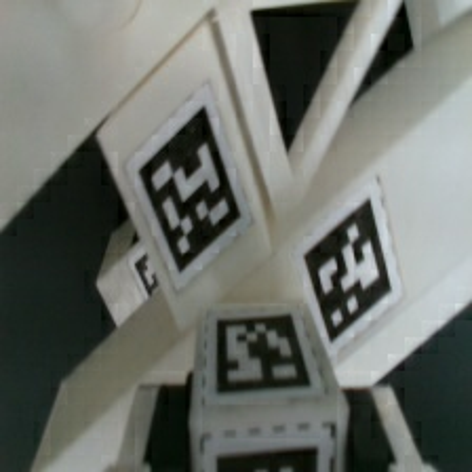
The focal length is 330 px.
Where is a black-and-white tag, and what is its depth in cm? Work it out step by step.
Position in the image: (186, 180)
Edge pixels: (143, 205), (234, 171)
Size in the image = sqrt((234 - 143)**2 + (205 - 171)**2) = 97 px
Physical size ~ 2.6 cm
Depth = focal length * physical size / size in the image = 330 * 2.6 / 97 = 8.8 cm
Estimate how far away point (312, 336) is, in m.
0.08
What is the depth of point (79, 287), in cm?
20.9
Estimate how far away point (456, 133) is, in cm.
9.6
